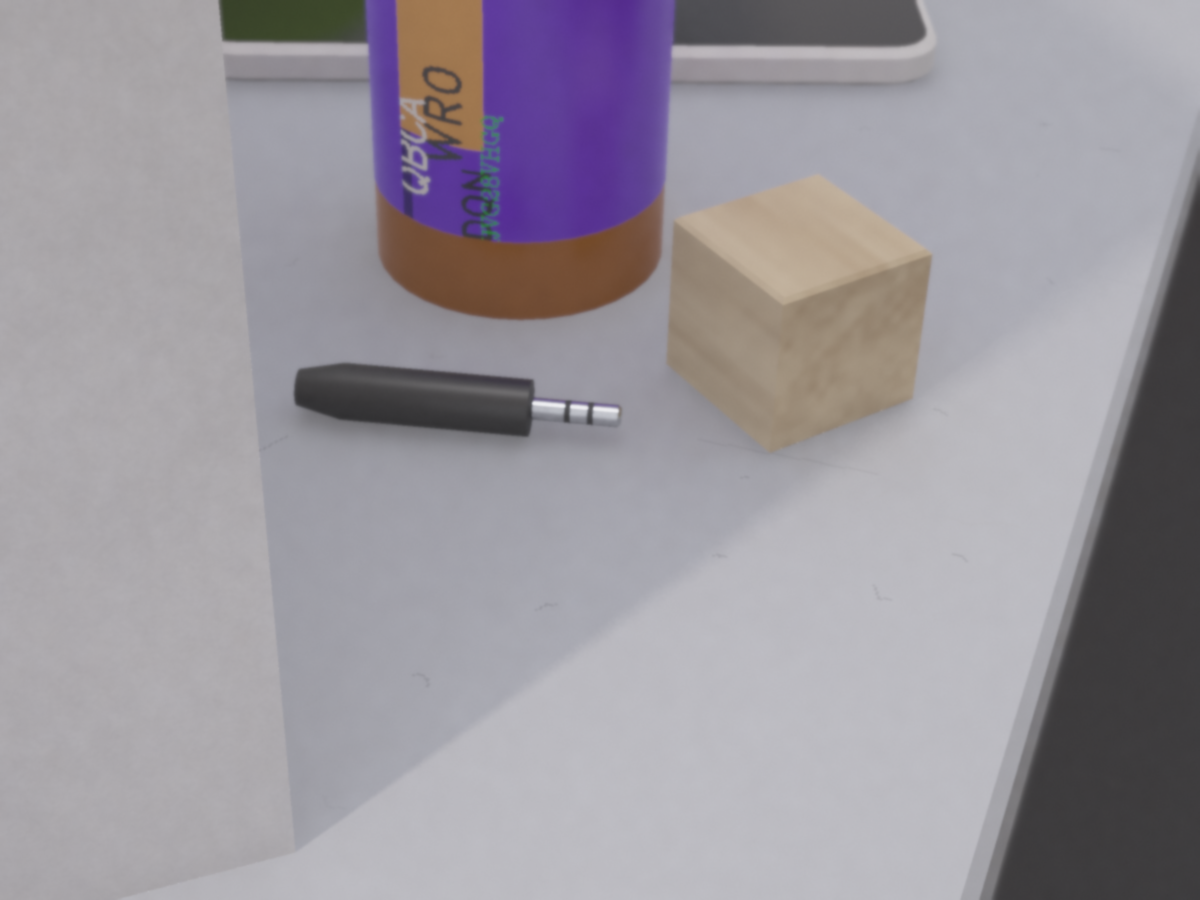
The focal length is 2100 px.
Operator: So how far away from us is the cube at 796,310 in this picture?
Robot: 304mm.
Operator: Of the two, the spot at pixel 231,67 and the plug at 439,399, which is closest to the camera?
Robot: Going with the plug at 439,399.
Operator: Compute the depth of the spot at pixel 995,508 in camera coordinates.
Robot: Its depth is about 310mm.
